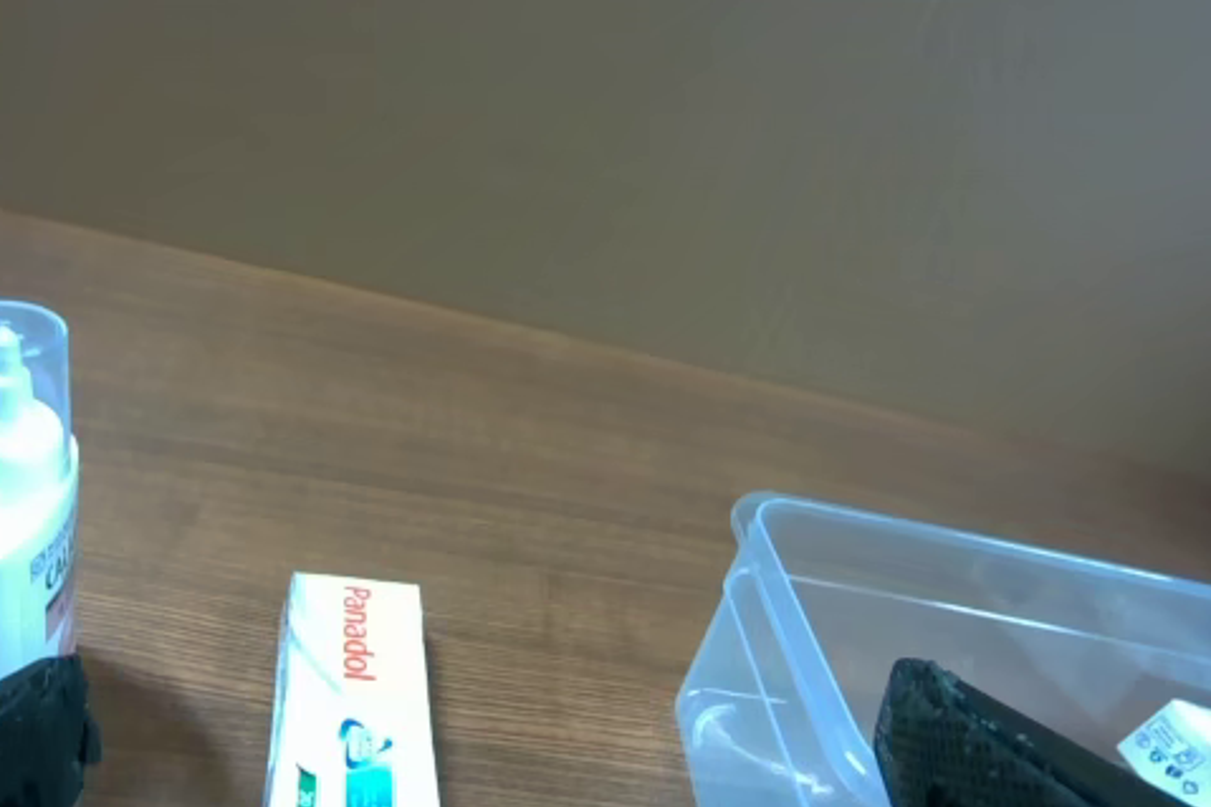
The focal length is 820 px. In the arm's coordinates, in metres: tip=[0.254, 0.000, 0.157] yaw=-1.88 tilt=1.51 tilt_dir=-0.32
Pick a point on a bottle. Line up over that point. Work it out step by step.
Bottle: pixel (1, 492)
Spot straight below the gripper: below the picture
Error right in the picture ≈ -0.105 m
Error up in the picture ≈ 0.096 m
Picture right, in the arm's axes = (cos(yaw), sin(yaw)) = (cos(-1.88), sin(-1.88)) = (-0.304, -0.953)
Picture up, in the arm's axes = (-sin(yaw), cos(yaw)) = (0.953, -0.304)
Move = error right · picture right + error up · picture up = -0.105 · (-0.304, -0.953) + 0.096 · (0.953, -0.304) = (0.123, 0.071) m
Goal = tip + move = (0.254, 0.000) + (0.123, 0.071) = (0.377, 0.071) m
Length of the move = √(0.123² + 0.071²) = 0.142 m
Lined up already (within 0.02 m)? 0.142 ≥ 0.02, so no
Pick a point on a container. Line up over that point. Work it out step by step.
Container: pixel (1085, 638)
Spot straight below the gripper: below the picture
Error right in the picture ≈ 0.274 m
Error up in the picture ≈ 0.175 m
Picture right, in the arm's axes = (cos(yaw), sin(yaw)) = (cos(-1.88), sin(-1.88)) = (-0.304, -0.953)
Picture up, in the arm's axes = (-sin(yaw), cos(yaw)) = (0.953, -0.304)
Move = error right · picture right + error up · picture up = 0.274 · (-0.304, -0.953) + 0.175 · (0.953, -0.304) = (0.083, -0.314) m
Goal = tip + move = (0.254, 0.000) + (0.083, -0.314) = (0.337, -0.314) m
Length of the move = √(0.083² + (-0.314)²) = 0.325 m
Lined up already (within 0.02 m)? 0.325 ≥ 0.02, so no
